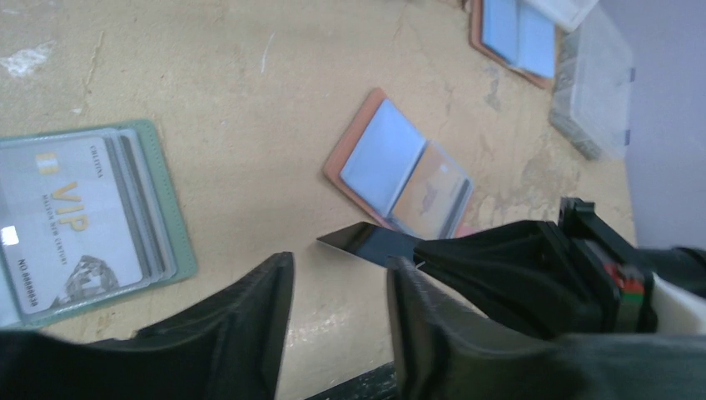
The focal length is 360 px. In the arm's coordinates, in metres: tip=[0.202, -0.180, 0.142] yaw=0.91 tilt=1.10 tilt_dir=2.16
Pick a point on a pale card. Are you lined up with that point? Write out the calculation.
Pale card: at (72, 258)
Where the gripper would land if it went straight down: (249, 261)
Offset right in the picture ≈ -0.100 m
Offset up in the picture ≈ 0.000 m
Picture right, in the arm's axes = (cos(yaw), sin(yaw)) = (cos(0.91), sin(0.91)) = (0.614, 0.790)
Picture up, in the arm's axes = (-sin(yaw), cos(yaw)) = (-0.790, 0.614)
Move = offset right × picture right + offset up × picture up = -0.100 × (0.614, 0.790) + 0.000 × (-0.790, 0.614) = (-0.061, -0.079) m
Goal = tip + move = (0.202, -0.180) + (-0.061, -0.079) = (0.141, -0.259) m
Length of the move = √((-0.061)² + (-0.079)²) = 0.100 m
Lined up (within 0.02 m)? 0.100 ≥ 0.02, so no
